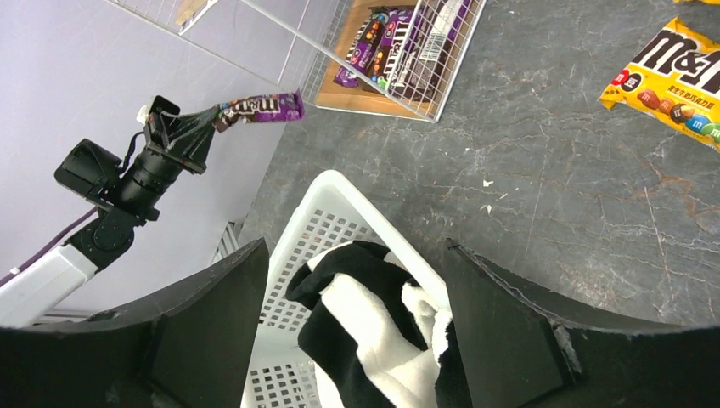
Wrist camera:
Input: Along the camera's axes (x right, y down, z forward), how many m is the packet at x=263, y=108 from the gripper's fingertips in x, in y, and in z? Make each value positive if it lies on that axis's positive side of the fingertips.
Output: (-0.116, -0.137, 0.306)
